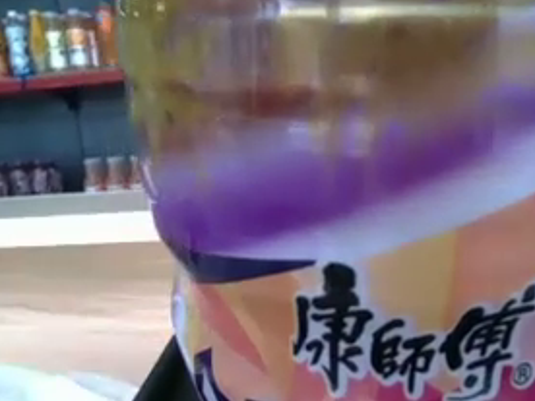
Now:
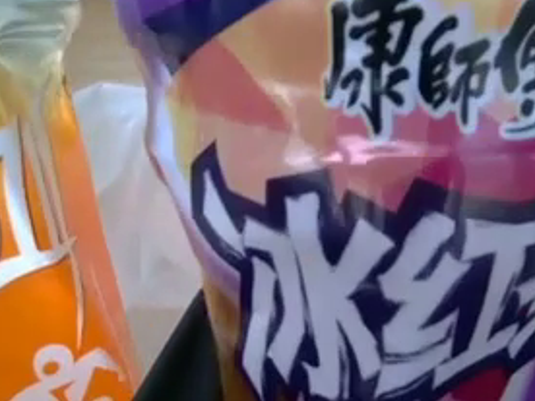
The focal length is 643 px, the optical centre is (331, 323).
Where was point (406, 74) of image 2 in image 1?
moved
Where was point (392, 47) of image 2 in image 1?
moved
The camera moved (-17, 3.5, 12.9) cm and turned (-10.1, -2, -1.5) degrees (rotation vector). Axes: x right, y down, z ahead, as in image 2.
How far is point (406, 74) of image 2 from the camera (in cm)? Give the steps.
Match in image 1: it moved, so can't triangulate
Depth ≈ 5.7 cm
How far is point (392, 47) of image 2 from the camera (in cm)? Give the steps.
Match in image 1: it moved, so can't triangulate
Depth ≈ 5.6 cm
